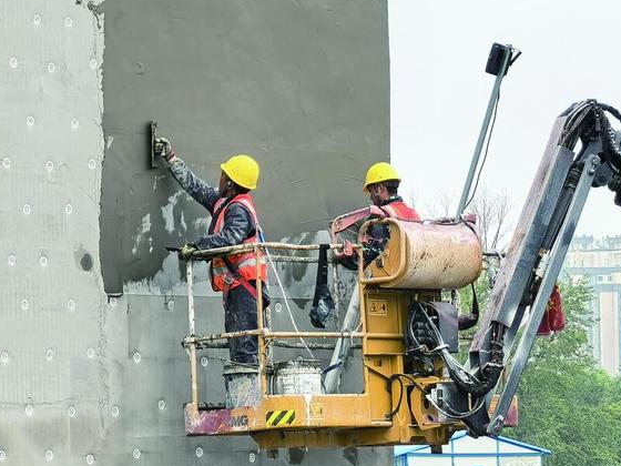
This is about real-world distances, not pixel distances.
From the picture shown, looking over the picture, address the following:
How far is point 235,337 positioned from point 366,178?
7.53 feet

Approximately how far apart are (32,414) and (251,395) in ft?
5.28

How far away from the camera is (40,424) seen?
969cm

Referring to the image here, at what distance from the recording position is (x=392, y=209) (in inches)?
414

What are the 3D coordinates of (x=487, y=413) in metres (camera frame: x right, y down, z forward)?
(1.31, 1.33, 9.89)

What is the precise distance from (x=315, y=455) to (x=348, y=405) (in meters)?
1.73

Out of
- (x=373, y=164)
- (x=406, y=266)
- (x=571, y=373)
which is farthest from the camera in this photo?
(x=571, y=373)

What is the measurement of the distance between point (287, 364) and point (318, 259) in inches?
44.7

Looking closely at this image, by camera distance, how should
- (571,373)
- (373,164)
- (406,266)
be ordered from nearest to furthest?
(406,266)
(373,164)
(571,373)

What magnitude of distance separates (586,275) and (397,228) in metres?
68.3

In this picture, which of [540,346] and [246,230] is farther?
[540,346]

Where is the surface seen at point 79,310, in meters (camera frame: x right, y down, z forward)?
(-1.74, 0.58, 10.02)

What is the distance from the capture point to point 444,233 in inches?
384

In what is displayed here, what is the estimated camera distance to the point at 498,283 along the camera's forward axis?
33.4ft

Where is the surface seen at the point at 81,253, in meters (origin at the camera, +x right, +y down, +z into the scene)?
(-1.73, 0.16, 10.11)

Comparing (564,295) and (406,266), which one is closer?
(406,266)

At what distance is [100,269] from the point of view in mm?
10171

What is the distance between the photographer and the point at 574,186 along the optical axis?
10229 millimetres

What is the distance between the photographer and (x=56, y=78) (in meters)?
10.1

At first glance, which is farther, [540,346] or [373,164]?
[540,346]

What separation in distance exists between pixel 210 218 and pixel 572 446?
202 feet

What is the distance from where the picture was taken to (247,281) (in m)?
9.85

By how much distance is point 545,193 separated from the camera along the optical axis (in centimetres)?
1017
